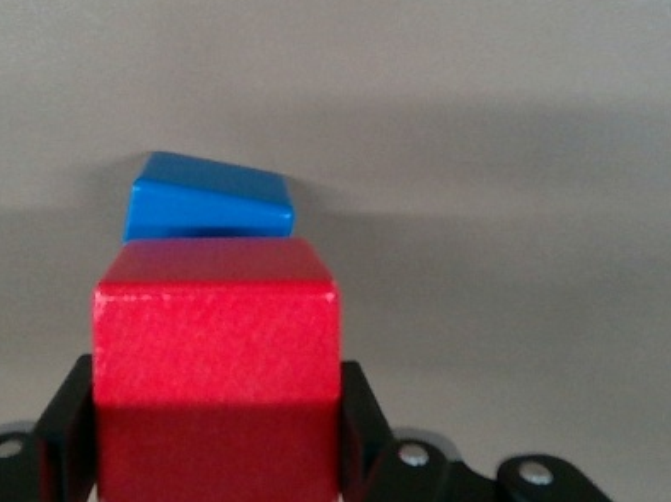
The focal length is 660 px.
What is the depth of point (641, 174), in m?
0.241
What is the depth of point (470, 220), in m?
0.243
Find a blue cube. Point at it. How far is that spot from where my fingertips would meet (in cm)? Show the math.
Where the fingertips would meet: pixel (226, 393), depth ≈ 16.4 cm
Blue cube: pixel (210, 198), depth ≈ 19.9 cm
Forward = object depth - fingertip depth = 19.9 - 16.4 = 3.5 cm
Right of the fingertips ≈ -0.7 cm
Down from the fingertips ≈ -4.6 cm
Total distance = √(forward² + right² + down²) = √(3.5² + (-0.7)² + (-4.6)²) = 5.8 cm
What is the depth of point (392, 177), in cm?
23.9
